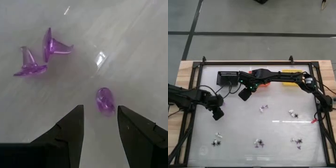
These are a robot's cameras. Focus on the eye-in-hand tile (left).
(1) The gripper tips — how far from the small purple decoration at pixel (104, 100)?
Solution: 1.9cm.
